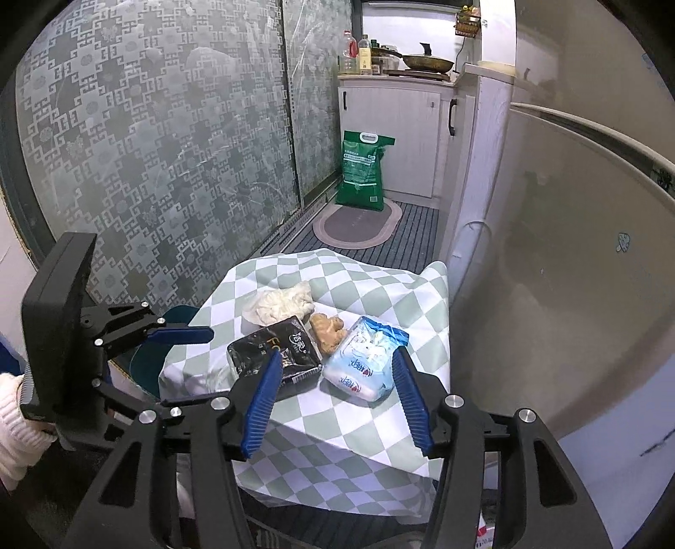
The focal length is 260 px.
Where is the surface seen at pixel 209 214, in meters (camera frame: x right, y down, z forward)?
(-0.363, -0.199, 0.655)

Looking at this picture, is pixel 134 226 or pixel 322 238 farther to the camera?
pixel 322 238

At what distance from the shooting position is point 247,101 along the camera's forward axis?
0.626 metres

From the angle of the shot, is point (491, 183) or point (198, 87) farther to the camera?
point (198, 87)

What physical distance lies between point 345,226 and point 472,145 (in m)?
0.899

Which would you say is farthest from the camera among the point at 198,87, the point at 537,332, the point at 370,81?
the point at 370,81

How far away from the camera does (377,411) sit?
0.657ft

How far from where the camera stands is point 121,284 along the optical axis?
0.433 metres

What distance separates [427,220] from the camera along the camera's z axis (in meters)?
1.286

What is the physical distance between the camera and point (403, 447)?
0.171 metres

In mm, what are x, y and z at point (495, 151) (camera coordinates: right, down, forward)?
(292, -245, 363)

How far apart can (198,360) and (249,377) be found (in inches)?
7.48

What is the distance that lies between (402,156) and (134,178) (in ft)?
4.102

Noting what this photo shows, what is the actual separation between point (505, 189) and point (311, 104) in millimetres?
1072

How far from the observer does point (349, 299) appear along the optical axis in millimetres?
286

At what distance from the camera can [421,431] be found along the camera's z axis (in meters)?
0.072

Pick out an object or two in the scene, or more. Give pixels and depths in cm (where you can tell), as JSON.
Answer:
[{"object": "paper wad", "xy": [281, 304], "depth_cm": 27.3}, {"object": "wipe pack", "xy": [365, 359], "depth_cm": 21.6}, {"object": "black pack", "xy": [274, 353], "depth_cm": 11.4}, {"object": "teal bin", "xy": [146, 365], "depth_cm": 45.0}, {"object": "patterned glass door", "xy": [148, 148]}]

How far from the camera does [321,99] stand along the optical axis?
1.069 meters
